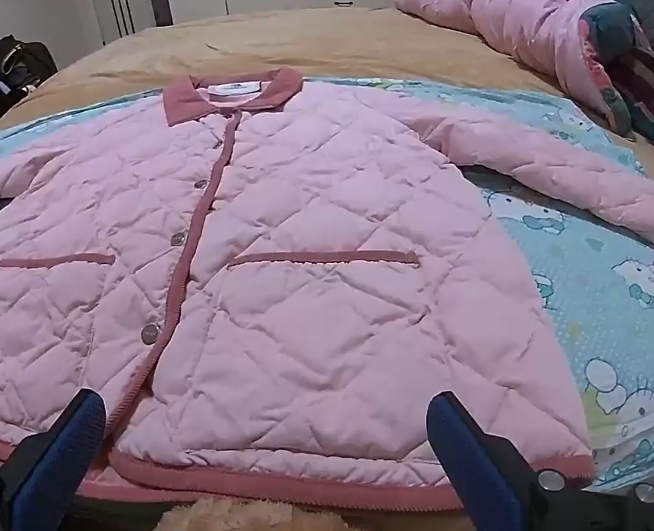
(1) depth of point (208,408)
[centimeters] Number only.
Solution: 18.5
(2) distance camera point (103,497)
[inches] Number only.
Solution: 6.2
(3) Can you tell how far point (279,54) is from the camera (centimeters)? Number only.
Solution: 85.9
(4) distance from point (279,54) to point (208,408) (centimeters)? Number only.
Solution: 89.2
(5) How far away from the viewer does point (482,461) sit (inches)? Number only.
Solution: 3.0
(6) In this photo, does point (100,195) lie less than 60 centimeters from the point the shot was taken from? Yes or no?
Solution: Yes
